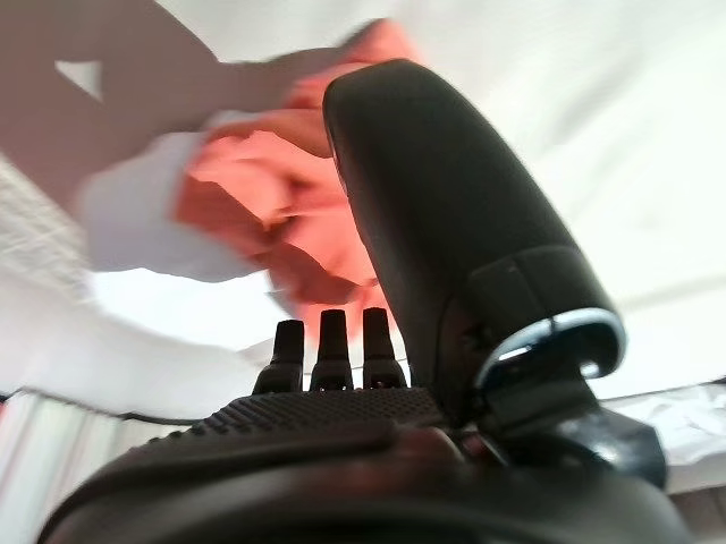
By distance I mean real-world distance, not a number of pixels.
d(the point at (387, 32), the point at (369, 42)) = 1.0cm.
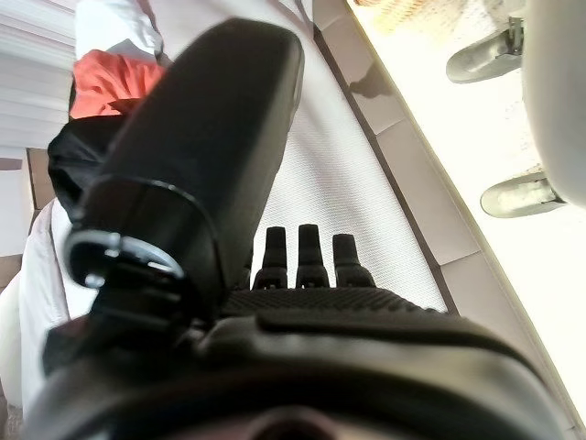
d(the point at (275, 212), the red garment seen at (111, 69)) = 33.4cm.
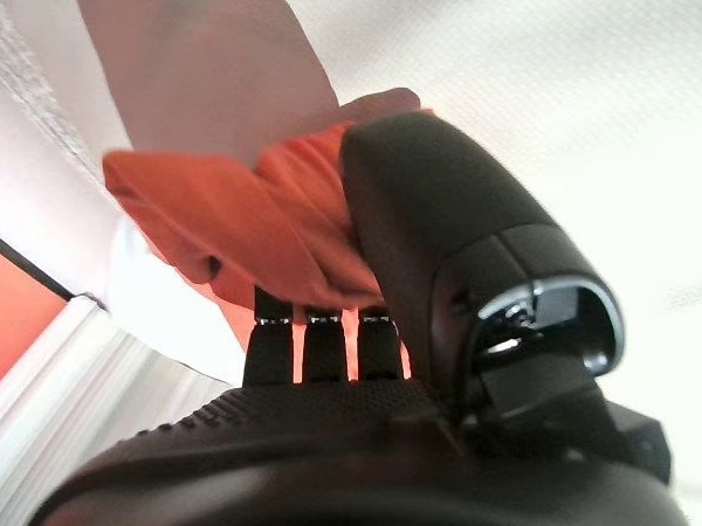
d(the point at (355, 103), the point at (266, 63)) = 4.8cm.
